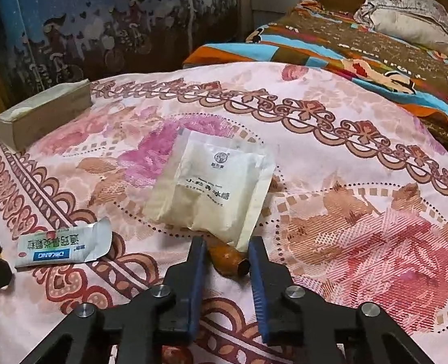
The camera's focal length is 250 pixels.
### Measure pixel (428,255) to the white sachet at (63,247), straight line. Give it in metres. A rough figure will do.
about 0.21 metres

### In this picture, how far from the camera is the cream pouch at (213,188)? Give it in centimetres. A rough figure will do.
about 13 centimetres

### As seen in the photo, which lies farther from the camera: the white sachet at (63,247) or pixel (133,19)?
pixel (133,19)

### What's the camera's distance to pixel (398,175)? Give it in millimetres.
about 141 millimetres

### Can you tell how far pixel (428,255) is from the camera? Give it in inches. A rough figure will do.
about 4 inches

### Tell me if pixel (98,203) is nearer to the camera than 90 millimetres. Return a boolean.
false

